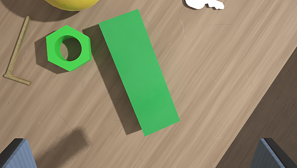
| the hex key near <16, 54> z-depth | 17 cm |
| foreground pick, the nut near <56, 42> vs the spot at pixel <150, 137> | The nut near <56, 42> |
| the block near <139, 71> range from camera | 17 cm |
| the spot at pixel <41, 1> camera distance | 17 cm |
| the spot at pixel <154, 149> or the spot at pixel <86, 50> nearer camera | The spot at pixel <86, 50> |
